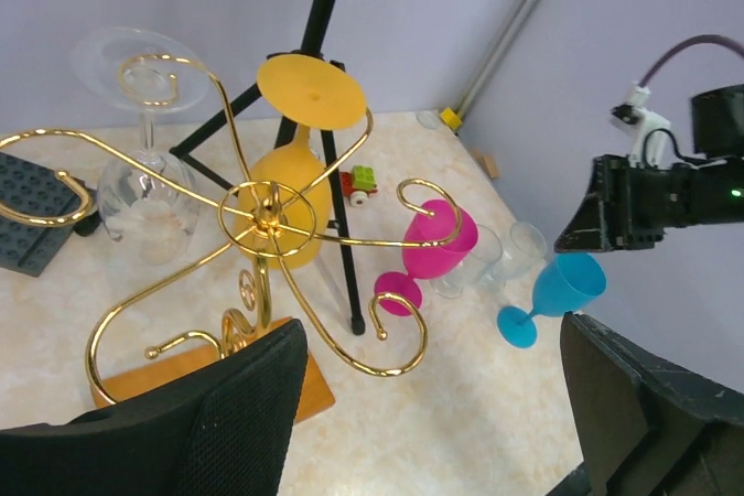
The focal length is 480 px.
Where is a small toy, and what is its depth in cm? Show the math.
Location: (358, 186)
Edges: (354, 167), (362, 203)
Apparent span = √((362 − 354)² + (203 − 167)²) = 37 px
True span ≈ 5.8 cm
Distance = focal length × true span ÷ apparent span = 480 × 5.8 ÷ 37 = 75.2 cm
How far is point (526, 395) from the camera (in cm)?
70.6
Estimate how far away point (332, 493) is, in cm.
51.5
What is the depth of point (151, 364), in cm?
48.9
